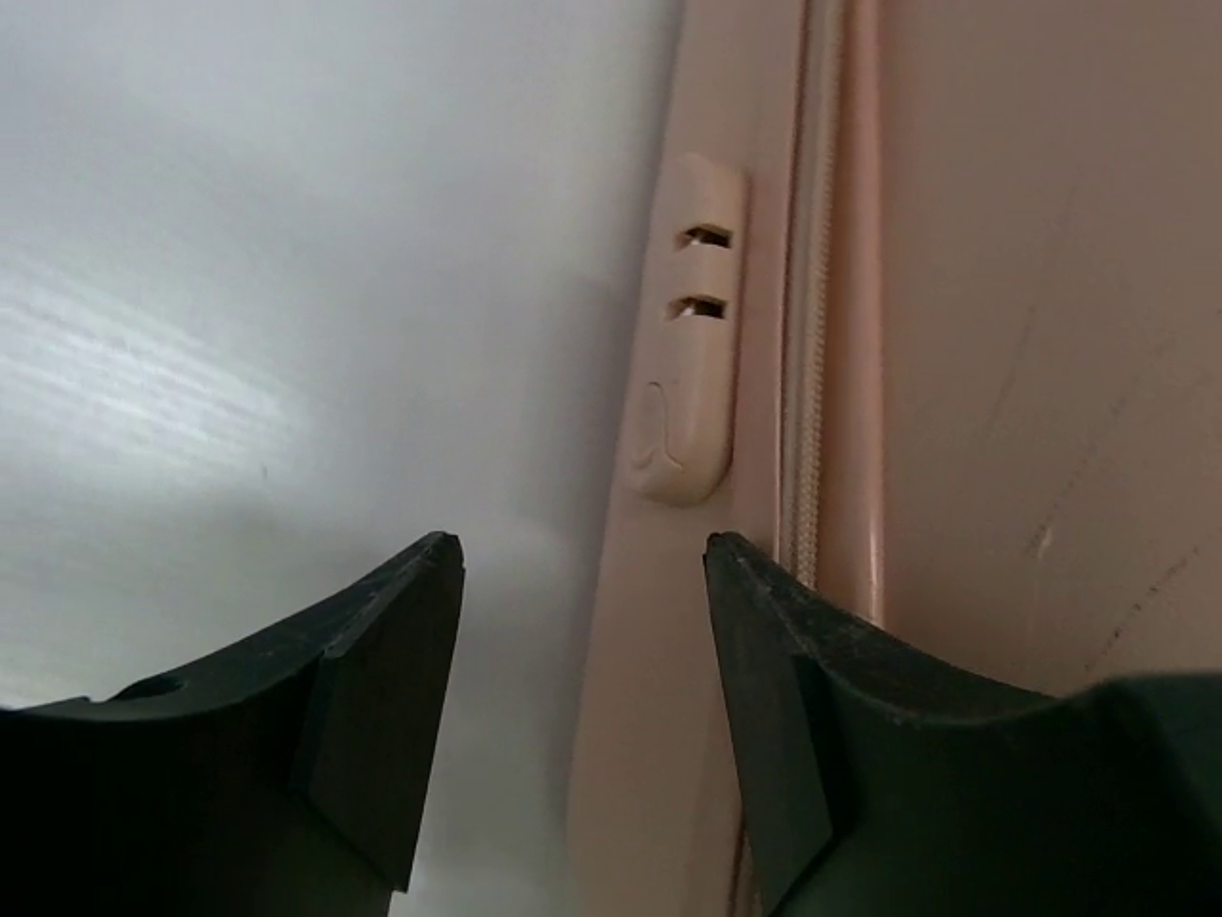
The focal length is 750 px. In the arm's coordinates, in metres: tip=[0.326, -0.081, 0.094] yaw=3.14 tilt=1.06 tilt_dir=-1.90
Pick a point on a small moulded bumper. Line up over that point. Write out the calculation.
Small moulded bumper: at (684, 325)
Going straight down, the gripper lands at: (462, 546)
Error right in the picture ~ 0.023 m
Error up in the picture ~ 0.049 m
Picture right, in the arm's axes = (cos(yaw), sin(yaw)) = (cos(3.14), sin(3.14)) = (-1.000, 0.002)
Picture up, in the arm's axes = (-sin(yaw), cos(yaw)) = (-0.002, -1.000)
Move = error right * picture right + error up * picture up = 0.023 * (-1.000, 0.002) + 0.049 * (-0.002, -1.000) = (-0.023, -0.049) m
Target = tip + move = (0.326, -0.081) + (-0.023, -0.049) = (0.303, -0.130) m
Distance to move = sqrt((-0.023)**2 + (-0.049)**2) = 0.054 m
Lined up before the move (within 0.02 m)? 0.054 >= 0.02, so no
